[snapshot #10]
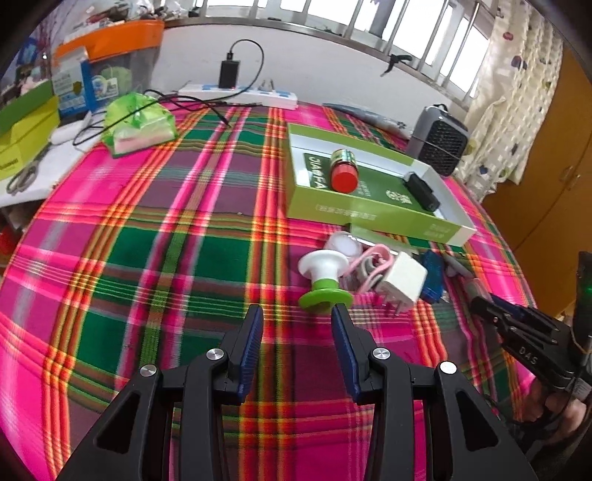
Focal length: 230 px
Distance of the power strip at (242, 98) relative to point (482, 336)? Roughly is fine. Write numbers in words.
twenty-one inches
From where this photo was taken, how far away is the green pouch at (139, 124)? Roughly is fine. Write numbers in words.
seven inches
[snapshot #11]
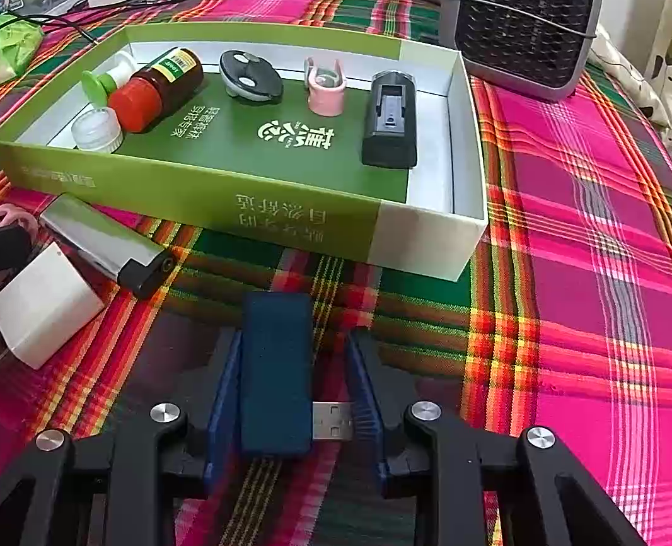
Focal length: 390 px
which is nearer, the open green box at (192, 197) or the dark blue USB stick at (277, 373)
the dark blue USB stick
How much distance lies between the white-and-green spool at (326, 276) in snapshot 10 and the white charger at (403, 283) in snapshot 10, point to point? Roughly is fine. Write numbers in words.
three inches
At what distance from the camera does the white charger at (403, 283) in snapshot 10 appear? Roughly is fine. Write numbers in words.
six inches
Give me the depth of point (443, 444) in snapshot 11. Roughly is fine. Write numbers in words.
three inches
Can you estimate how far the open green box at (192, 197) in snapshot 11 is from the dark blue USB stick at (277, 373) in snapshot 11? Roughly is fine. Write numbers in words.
three inches
